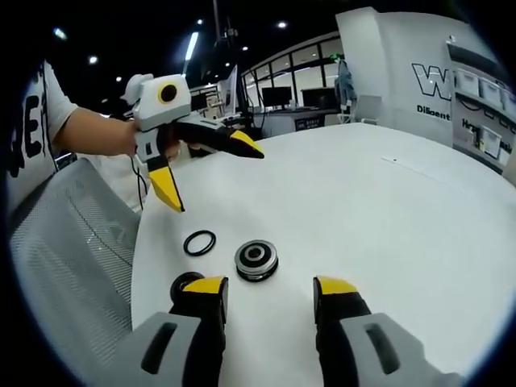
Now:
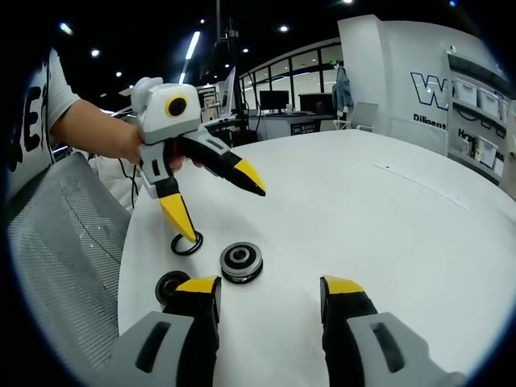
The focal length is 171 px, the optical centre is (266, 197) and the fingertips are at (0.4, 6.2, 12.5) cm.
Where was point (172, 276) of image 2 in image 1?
[187, 277]
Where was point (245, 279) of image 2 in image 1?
[260, 277]
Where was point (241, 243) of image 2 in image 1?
[256, 241]
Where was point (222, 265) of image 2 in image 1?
[238, 264]
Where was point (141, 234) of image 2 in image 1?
[152, 234]
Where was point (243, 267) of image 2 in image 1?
[258, 265]
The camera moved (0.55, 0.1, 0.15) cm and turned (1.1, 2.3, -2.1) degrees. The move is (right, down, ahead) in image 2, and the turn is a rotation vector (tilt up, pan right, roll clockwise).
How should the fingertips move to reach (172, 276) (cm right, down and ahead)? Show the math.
Same point in image 1: (187, 277)
Lens distortion: too large to triangulate
Depth by eye ≈ 13.5 cm
Right of the camera ≈ -9.2 cm
Down from the camera ≈ 7.7 cm
From the fingertips = (right, down, depth) - fingertips = (-9.2, 7.7, 13.5) - (0.4, 6.2, 12.5) = (-9.6, 1.5, 1.0) cm
Would the fingertips close on that exact spot? no
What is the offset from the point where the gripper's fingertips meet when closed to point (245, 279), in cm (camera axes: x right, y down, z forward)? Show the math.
Same point in image 1: (260, 277)
Lens distortion: small
Corrected for the turn = (260, 277) rotated by (-1.1, -2.3, 2.1) degrees = (250, 281)
Disparity in x = 250 - 245 = 5 px, too small to triangulate
Depth by eye ≈ 14.6 cm
Right of the camera ≈ -2.0 cm
Down from the camera ≈ 7.7 cm
From the fingertips = (right, down, depth) - fingertips = (-2.0, 7.7, 14.6) - (0.4, 6.2, 12.5) = (-2.4, 1.5, 2.1) cm
Would the fingertips close on that exact spot? no
